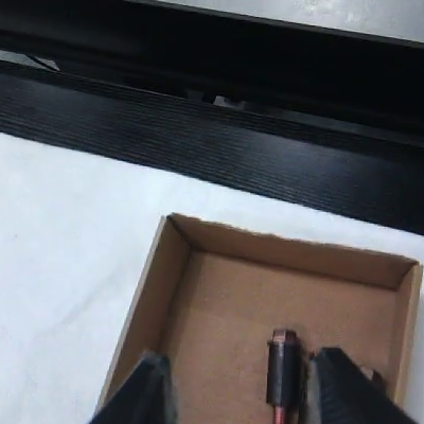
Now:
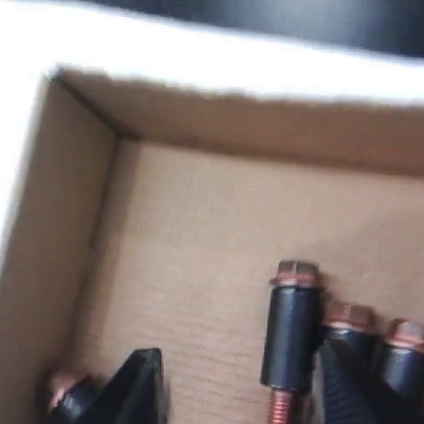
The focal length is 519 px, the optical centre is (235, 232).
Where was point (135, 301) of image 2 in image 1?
[195, 349]
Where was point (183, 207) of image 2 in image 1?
[228, 293]
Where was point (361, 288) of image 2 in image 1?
hidden
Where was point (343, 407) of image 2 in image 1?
on the gripper
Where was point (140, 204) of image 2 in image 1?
[201, 289]
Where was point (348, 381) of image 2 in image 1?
on the gripper
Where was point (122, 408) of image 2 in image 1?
on the gripper
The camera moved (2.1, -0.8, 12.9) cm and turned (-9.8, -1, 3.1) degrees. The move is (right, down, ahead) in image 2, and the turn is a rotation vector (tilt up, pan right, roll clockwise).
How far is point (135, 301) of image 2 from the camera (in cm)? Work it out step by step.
Match in image 1: (195, 349)
Lens distortion: small
Without the rotation = (195, 349) rotated by (9.8, 1, -3.1) degrees = (209, 260)
Shift in x = 209 - 135 = 74 px
Pixels from centre = 209 - 235 = -26 px
Depth = (focal length * move right - pixels from centre * move ahead) / shift = (519 * 2.1 - (-26) * 12.9) / 74 = (1089.9 - (-335.4)) / 74 = 1425.3 / 74 = 19.3 cm
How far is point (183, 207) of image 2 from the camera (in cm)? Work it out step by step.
Match in image 1: (228, 293)
Lens distortion: small
Without the rotation = (228, 293) rotated by (9.8, 1, -3.1) degrees = (238, 204)
Shift in x = 238 - 183 = 55 px
Pixels from centre = 238 - 235 = 3 px
Depth = (focal length * move right - pixels from centre * move ahead) / shift = (519 * 2.1 - 3 * 12.9) / 55 = (1089.9 - 38.7) / 55 = 1051.2 / 55 = 19.1 cm
